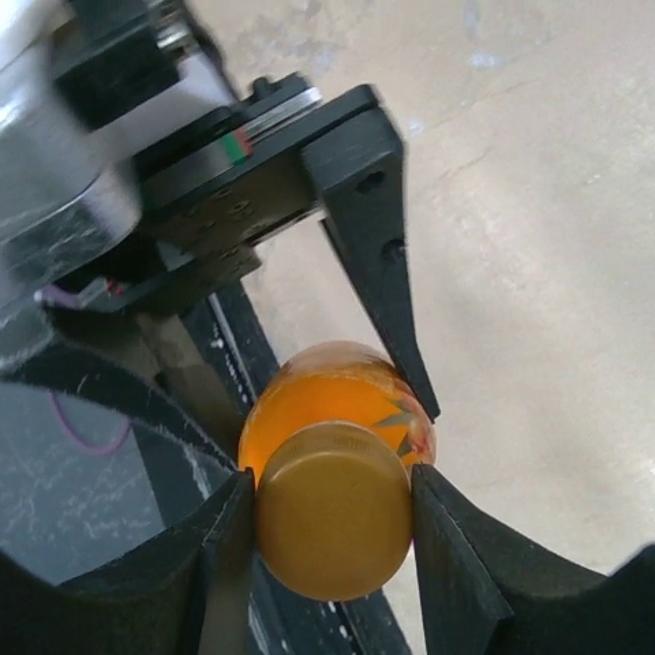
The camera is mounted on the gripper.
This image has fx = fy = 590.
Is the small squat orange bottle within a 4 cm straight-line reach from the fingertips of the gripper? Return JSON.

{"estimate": true}

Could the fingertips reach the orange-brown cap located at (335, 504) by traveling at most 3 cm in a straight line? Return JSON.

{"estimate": true}

